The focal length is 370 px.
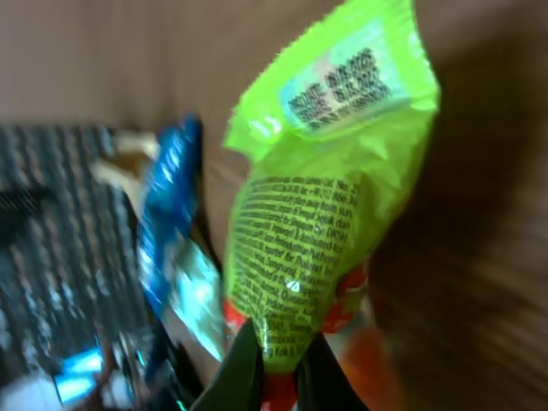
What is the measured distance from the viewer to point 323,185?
0.265ft

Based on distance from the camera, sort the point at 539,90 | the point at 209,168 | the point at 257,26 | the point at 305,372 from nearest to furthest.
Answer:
the point at 305,372
the point at 539,90
the point at 257,26
the point at 209,168

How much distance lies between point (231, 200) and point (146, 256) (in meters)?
0.116

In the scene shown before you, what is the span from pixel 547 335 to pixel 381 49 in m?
0.092

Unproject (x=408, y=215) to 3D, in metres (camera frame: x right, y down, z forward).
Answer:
(0.051, 0.004, 0.140)

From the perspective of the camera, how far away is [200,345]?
1.639 feet

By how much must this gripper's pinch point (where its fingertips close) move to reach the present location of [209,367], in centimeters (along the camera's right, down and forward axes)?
(-8.4, 17.3, 38.2)

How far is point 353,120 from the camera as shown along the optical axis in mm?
86

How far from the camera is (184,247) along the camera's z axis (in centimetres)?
36.1

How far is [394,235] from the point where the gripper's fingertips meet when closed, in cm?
7.4

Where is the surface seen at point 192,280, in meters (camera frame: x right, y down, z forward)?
(-0.075, 0.069, 0.343)

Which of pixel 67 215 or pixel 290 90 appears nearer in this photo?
pixel 290 90

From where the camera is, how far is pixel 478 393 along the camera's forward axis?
12.7 centimetres

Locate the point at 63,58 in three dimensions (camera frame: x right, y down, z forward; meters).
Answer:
(-0.510, -0.356, 0.897)

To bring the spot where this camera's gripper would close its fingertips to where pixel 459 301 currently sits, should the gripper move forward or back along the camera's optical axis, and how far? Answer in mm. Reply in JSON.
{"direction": "forward", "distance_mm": 32}

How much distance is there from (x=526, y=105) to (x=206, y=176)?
275 mm

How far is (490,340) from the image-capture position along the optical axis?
0.119 meters

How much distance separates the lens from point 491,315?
0.117 m

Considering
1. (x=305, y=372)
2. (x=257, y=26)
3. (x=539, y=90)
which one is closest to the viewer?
(x=305, y=372)

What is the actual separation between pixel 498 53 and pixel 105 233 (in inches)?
22.82

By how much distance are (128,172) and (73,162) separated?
0.443 feet

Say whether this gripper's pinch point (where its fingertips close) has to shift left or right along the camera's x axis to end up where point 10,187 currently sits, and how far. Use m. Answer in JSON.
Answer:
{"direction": "left", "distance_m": 0.346}

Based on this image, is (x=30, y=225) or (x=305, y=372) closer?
(x=305, y=372)

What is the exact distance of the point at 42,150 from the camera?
1.646ft

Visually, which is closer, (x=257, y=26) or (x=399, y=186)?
(x=399, y=186)

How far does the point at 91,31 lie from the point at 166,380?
0.778m

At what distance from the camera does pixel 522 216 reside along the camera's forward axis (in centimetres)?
10.3
